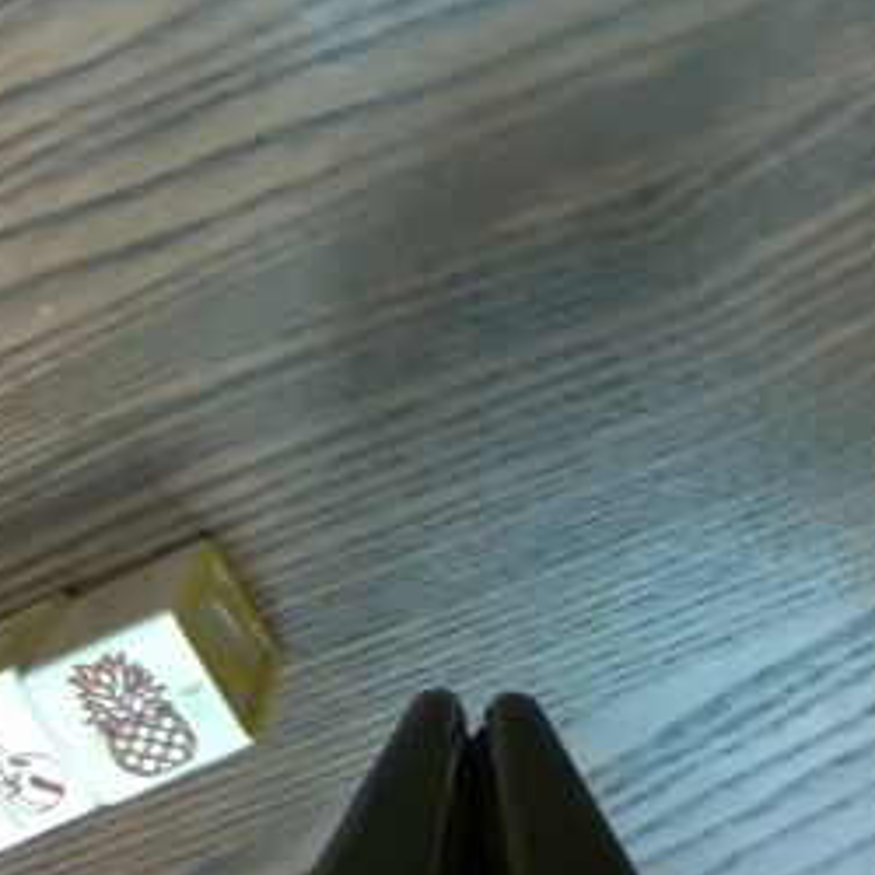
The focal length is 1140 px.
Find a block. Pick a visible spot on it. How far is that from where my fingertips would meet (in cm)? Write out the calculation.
Where the fingertips would meet: pixel (467, 755), depth ≈ 9.5 cm
Block: pixel (148, 680), depth ≈ 19.0 cm
Ahead = object depth - fingertip depth = 19.0 - 9.5 = 9.5 cm
Right of the fingertips ≈ -5.4 cm
Down from the fingertips ≈ 2.3 cm
Distance = √(ahead² + right² + down²) = √(9.5² + (-5.4)² + 2.3²) = 11.2 cm
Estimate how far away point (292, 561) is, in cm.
21.7
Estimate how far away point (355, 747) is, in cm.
22.7
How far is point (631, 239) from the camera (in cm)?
20.0
